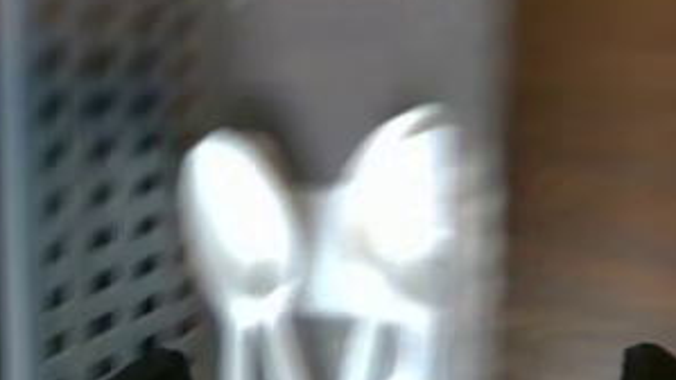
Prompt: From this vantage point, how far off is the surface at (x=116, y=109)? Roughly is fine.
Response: 23 centimeters

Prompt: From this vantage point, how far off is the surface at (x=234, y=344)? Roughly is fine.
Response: 28 centimeters

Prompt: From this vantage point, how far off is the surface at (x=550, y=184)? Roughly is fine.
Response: 23 centimeters

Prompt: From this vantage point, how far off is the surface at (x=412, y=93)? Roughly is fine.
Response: 24 centimeters

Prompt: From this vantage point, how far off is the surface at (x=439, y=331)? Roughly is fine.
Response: 25 centimeters

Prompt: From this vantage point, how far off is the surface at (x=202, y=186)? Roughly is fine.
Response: 25 centimeters

